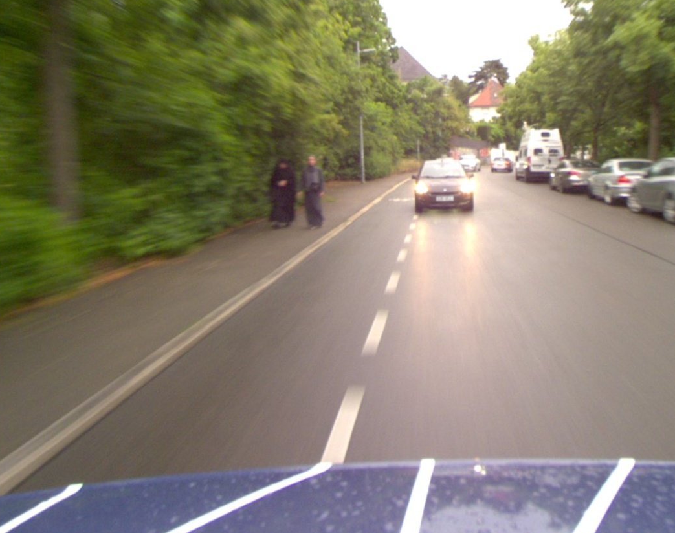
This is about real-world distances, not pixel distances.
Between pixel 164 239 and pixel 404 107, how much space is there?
51394 mm

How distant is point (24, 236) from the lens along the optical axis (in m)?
6.23

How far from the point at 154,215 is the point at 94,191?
0.92 meters

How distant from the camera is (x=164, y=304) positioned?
7.12 metres

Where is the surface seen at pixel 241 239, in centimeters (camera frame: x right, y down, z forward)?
(-179, -59, 1224)

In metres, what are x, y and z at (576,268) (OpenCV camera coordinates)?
(3.39, 0.05, 7.97)

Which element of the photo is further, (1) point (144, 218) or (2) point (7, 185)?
(2) point (7, 185)

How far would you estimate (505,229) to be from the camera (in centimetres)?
1240

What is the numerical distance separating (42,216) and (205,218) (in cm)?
294

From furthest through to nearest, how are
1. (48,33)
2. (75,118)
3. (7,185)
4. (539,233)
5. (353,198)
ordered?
(353,198) > (7,185) > (539,233) > (75,118) > (48,33)

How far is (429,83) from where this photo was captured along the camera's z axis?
2340 inches

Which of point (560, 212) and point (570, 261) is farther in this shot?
point (560, 212)

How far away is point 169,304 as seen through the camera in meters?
7.14

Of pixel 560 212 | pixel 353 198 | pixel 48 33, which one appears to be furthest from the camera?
pixel 353 198

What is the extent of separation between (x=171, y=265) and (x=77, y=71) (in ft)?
10.1

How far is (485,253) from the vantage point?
9704 mm

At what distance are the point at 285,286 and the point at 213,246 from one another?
3570mm

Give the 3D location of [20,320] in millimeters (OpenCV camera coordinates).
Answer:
(-3057, 466, 6613)

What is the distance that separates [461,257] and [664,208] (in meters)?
5.88

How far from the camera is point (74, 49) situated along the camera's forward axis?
8972 millimetres

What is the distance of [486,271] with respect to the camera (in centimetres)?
832

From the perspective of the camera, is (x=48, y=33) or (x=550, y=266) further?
(x=550, y=266)

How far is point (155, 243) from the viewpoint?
361 inches
